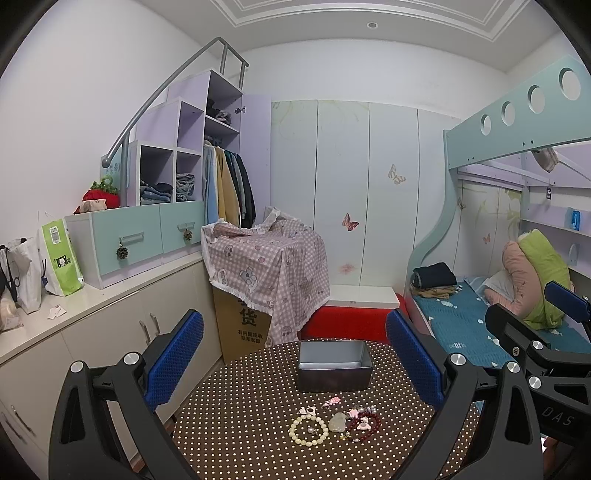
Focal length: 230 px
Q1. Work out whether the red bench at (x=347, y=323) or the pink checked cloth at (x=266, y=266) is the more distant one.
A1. the red bench

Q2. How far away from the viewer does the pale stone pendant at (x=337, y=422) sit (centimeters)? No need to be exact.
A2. 30 cm

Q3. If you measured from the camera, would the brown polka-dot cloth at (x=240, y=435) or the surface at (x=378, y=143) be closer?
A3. the brown polka-dot cloth at (x=240, y=435)

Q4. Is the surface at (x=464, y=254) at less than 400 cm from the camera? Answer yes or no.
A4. yes

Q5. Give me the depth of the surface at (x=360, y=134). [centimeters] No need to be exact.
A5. 155 cm

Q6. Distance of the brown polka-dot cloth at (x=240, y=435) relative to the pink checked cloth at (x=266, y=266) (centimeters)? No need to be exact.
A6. 82 cm

